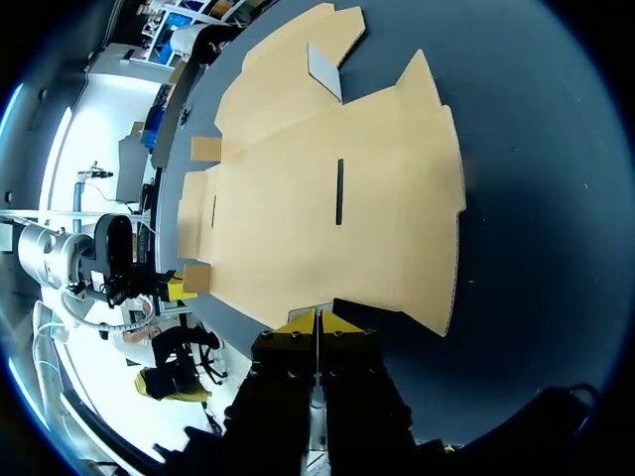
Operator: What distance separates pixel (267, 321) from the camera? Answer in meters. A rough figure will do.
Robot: ~0.17 m
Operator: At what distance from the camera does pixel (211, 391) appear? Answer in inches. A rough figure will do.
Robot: ~91 in
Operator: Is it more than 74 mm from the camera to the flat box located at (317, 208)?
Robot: yes
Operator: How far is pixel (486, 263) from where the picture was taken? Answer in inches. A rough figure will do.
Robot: ~3 in
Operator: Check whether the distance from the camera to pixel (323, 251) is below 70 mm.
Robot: no
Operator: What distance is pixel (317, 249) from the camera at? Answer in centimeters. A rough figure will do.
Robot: ~14 cm
